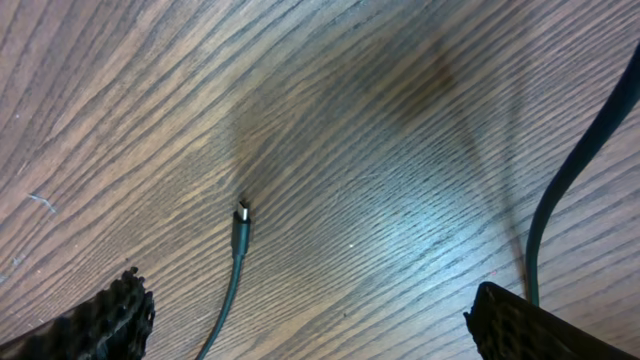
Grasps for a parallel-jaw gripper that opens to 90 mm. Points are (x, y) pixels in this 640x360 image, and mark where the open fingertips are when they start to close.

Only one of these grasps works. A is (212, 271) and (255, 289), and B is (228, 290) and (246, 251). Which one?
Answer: A

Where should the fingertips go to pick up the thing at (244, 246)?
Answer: [[202, 269], [269, 287]]

